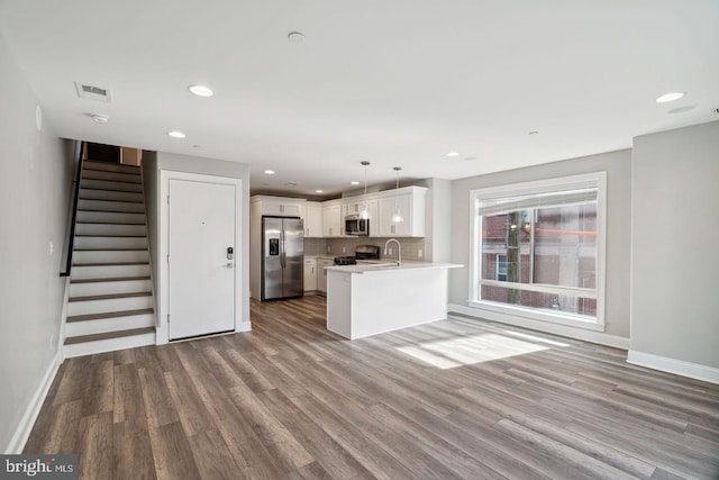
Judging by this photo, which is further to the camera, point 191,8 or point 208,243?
point 208,243

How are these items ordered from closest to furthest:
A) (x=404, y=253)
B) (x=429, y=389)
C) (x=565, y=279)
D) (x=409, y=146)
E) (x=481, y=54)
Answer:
(x=481, y=54)
(x=429, y=389)
(x=409, y=146)
(x=565, y=279)
(x=404, y=253)

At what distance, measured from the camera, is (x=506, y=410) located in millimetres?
2779

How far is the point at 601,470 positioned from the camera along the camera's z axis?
6.81ft

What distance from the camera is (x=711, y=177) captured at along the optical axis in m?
3.36

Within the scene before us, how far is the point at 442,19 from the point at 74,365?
187 inches

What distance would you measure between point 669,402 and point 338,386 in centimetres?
290

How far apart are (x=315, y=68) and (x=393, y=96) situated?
0.73 meters

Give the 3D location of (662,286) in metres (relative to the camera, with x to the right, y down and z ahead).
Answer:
(3.25, 0.49, 3.63)

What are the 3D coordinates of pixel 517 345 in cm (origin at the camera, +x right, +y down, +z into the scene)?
(208, 139, 446)

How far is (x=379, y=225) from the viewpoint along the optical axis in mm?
6832

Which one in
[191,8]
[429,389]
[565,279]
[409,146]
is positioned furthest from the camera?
[565,279]

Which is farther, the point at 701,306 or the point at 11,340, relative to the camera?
the point at 701,306

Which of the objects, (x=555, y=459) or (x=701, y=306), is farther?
(x=701, y=306)

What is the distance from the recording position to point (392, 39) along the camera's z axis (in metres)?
1.96

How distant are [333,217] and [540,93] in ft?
19.5

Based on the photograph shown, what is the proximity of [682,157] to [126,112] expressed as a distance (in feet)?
18.2

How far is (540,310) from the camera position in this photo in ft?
17.4

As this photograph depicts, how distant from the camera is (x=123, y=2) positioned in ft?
5.44

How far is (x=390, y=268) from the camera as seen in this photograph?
5184mm

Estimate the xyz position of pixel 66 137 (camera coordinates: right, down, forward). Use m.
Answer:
(-3.43, -1.20, 3.96)

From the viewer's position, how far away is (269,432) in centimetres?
246

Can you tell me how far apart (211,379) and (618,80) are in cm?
430
